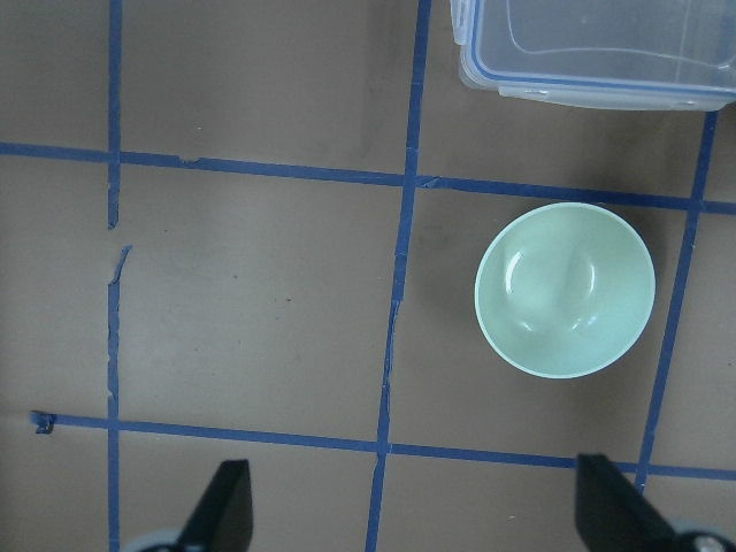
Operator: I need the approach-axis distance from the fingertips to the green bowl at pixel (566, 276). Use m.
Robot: 0.294 m.
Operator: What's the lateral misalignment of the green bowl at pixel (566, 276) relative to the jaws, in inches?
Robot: Right by 6.0 in.
